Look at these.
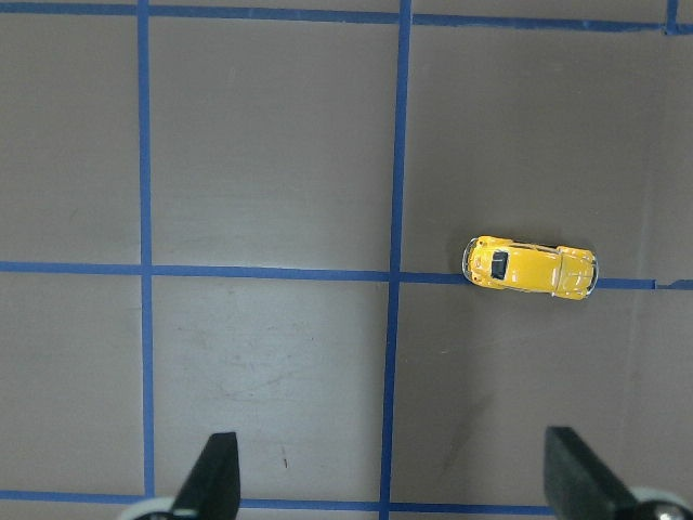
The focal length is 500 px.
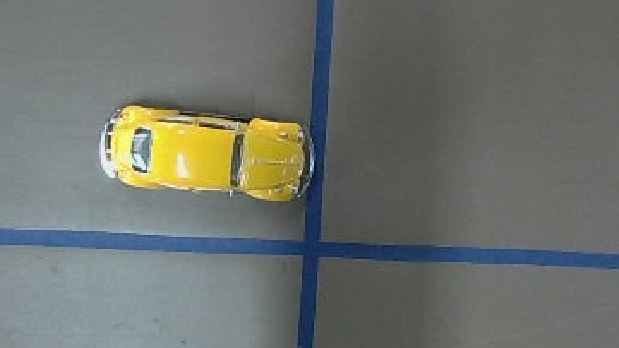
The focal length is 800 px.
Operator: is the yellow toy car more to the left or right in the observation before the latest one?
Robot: right
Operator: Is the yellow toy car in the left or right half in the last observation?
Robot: left
